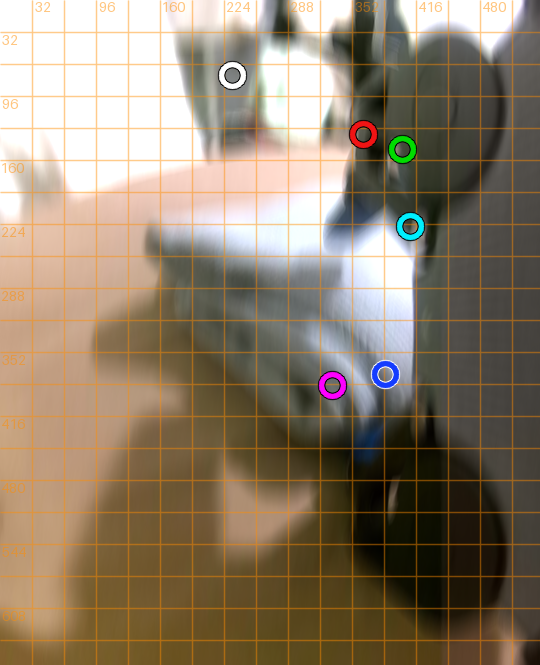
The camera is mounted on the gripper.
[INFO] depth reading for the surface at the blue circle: 11 centimetres.
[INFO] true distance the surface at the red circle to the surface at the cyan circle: 4 centimetres.
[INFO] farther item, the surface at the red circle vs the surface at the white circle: The surface at the white circle.
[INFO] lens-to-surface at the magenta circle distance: 11 centimetres.
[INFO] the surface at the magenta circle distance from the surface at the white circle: 117 centimetres.
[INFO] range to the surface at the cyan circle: 6 centimetres.
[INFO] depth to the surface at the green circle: 6 centimetres.
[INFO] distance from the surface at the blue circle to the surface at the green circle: 8 centimetres.
